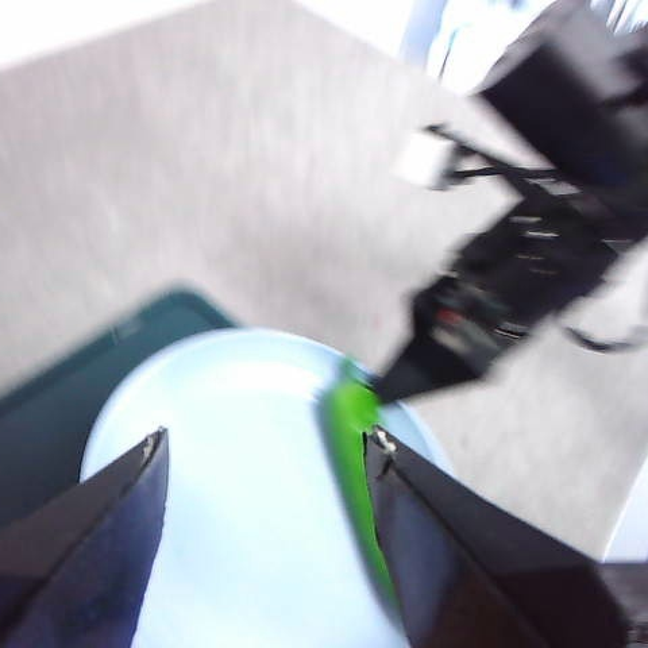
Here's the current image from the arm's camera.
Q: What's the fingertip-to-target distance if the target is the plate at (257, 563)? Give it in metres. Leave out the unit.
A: 0.226
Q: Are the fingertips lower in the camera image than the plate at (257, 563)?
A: no
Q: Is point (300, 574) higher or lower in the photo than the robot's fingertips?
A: lower
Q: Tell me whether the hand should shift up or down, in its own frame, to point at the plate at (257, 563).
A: down
